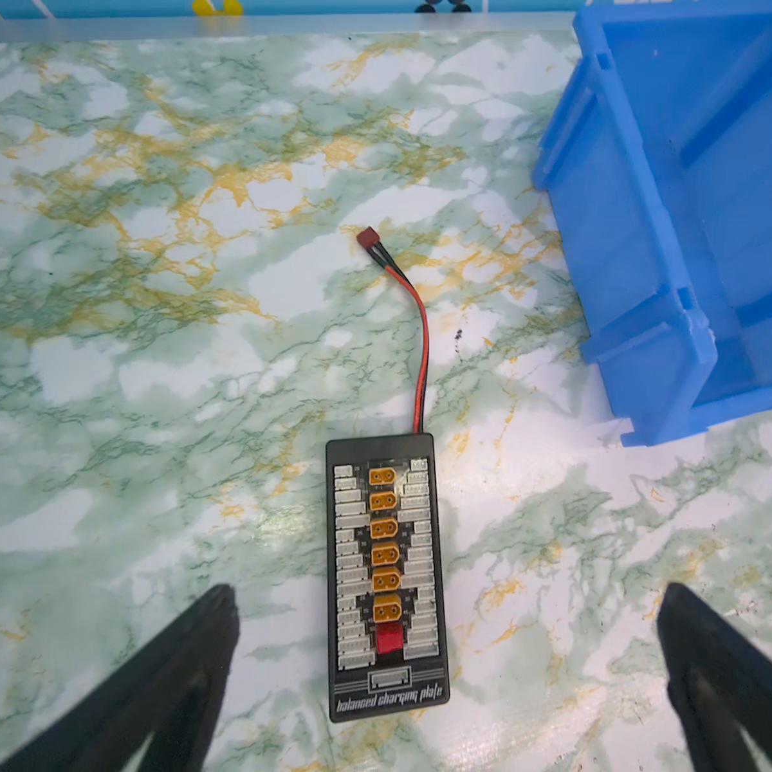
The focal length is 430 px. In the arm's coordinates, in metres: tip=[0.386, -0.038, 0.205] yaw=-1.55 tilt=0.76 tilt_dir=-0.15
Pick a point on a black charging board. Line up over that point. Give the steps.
Black charging board: at (386, 580)
Where the gripper would land: (390, 537)
Gap right in the picture ≈ -0.001 m
Gap up in the picture ≈ -0.022 m
Picture right, in the arm's axes = (cos(yaw), sin(yaw)) = (cos(-1.55), sin(-1.55)) = (0.021, -1.000)
Picture up, in the arm's axes = (-sin(yaw), cos(yaw)) = (1.000, 0.021)
Move = gap right × picture right + gap up × picture up = -0.001 × (0.021, -1.000) + (-0.022) × (1.000, 0.021) = (-0.022, 0.001) m
Goal = tip + move = (0.386, -0.038) + (-0.022, 0.001) = (0.364, -0.037) m
Distance to move = √((-0.022)² + 0.001²) = 0.022 m
Already lined up (within 0.02 m)? 0.022 ≥ 0.02, so no
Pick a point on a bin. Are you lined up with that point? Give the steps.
Bin: at (628, 234)
Where the gripper would land: (390, 537)
Gap right in the picture ≈ 0.132 m
Gap up in the picture ≈ 0.160 m
Picture right, in the arm's axes = (cos(yaw), sin(yaw)) = (cos(-1.55), sin(-1.55)) = (0.021, -1.000)
Picture up, in the arm's axes = (-sin(yaw), cos(yaw)) = (1.000, 0.021)
Move = gap right × picture right + gap up × picture up = 0.132 × (0.021, -1.000) + 0.160 × (1.000, 0.021) = (0.163, -0.129) m
Goal = tip + move = (0.386, -0.038) + (0.163, -0.129) = (0.549, -0.167) m
Distance to move = √(0.163² + (-0.129)²) = 0.208 m
Lined up (within 0.02 m)? 0.208 ≥ 0.02, so no
